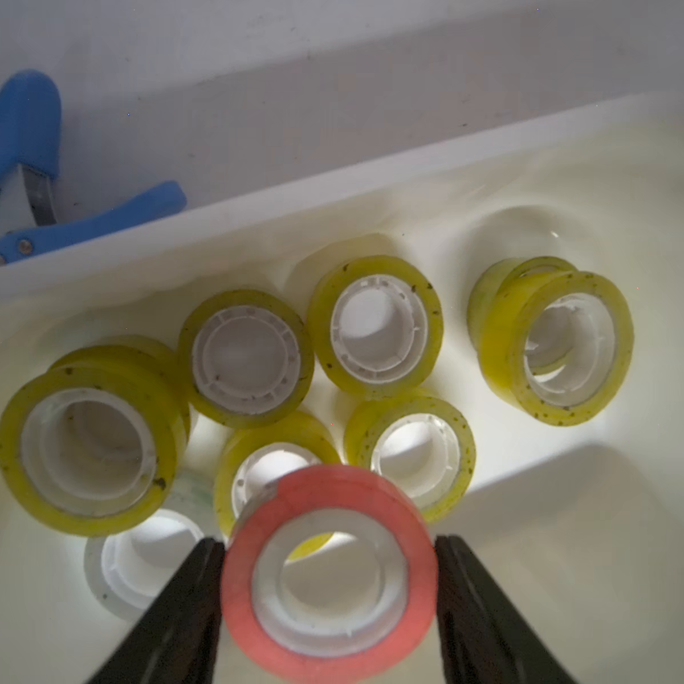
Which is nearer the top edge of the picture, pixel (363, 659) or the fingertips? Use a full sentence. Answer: The fingertips are closer to the top edge than pixel (363, 659).
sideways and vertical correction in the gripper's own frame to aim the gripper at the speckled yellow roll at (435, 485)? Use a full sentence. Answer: To line the gripper up with the speckled yellow roll at (435, 485) in its own frame, it should move 0.039 m right and 0.027 m down.
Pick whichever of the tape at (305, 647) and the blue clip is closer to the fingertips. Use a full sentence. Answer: Comparing the tape at (305, 647) with the blue clip, the fingertips are nearer to the tape.
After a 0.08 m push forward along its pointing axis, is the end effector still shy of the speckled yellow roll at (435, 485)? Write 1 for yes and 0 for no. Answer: 0
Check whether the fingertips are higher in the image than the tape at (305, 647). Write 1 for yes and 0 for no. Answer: 1.
